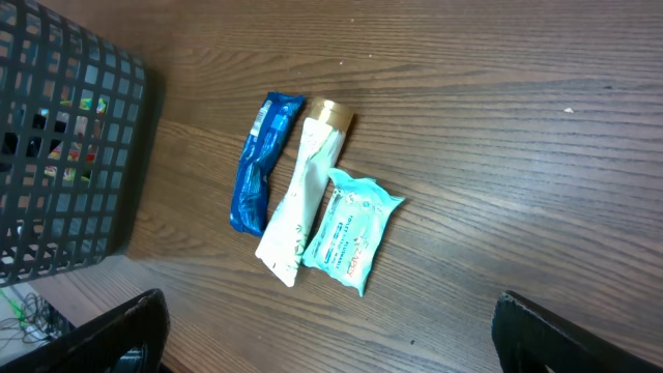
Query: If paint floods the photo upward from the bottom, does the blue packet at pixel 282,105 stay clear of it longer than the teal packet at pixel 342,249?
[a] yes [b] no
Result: [a] yes
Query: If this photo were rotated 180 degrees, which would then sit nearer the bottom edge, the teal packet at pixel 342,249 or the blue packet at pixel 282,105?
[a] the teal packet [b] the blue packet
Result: [b] the blue packet
